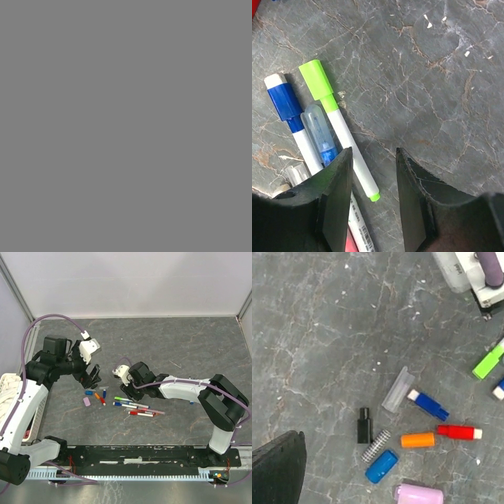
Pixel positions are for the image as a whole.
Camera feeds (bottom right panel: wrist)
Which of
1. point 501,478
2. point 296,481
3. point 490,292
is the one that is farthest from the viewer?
point 501,478

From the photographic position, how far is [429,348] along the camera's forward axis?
373 mm

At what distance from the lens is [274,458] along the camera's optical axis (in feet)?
0.394

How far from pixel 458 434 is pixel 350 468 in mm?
108

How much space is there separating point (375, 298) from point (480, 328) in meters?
0.106

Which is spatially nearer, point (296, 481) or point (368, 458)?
point (296, 481)

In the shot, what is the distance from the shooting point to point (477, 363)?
1.197 feet

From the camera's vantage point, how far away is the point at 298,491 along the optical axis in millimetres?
140

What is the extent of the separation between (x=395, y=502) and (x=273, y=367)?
17.6 cm

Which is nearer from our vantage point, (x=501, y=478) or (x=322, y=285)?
(x=501, y=478)

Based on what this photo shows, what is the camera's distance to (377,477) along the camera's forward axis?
0.359 metres

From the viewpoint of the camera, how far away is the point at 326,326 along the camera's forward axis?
39.1 centimetres

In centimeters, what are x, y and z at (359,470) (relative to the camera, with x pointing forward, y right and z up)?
(37.5, -1.6, -8.8)

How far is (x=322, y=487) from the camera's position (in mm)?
380

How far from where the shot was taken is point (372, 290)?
38.7 cm

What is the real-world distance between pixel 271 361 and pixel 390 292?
0.440 ft

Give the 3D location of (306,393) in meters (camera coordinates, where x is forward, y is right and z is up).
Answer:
(0.389, -0.068, -0.015)

